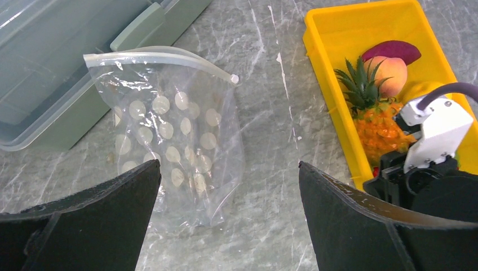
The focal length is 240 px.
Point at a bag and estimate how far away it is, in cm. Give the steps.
Location: (166, 91)
Opposite edges: (158, 46), (180, 226)
Size in the image = sqrt((180 - 158)^2 + (226 - 46)^2) = 181 px
Physical size ≈ 28.0 cm
Depth = focal length * physical size / size in the image = 240 * 28.0 / 181 = 37.1 cm
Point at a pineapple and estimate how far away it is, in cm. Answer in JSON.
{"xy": [374, 108], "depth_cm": 40.3}
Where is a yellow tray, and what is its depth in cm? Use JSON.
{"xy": [349, 27], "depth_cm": 49.4}
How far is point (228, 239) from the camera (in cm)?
38.8
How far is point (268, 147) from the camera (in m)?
0.433
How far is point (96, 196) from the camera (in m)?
0.089
